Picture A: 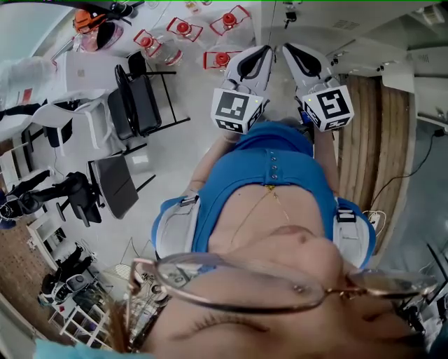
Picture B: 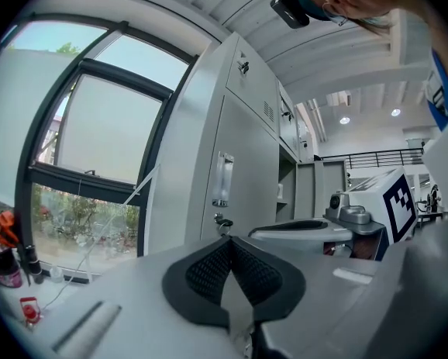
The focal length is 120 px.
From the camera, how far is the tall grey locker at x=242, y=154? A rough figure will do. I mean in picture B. 28 centimetres
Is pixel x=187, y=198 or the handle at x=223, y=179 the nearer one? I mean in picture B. pixel x=187, y=198
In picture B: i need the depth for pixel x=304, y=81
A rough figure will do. 119 centimetres
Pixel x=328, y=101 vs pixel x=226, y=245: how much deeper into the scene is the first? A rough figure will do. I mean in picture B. 320 centimetres
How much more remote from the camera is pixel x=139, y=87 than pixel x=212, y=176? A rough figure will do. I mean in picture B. 46 centimetres
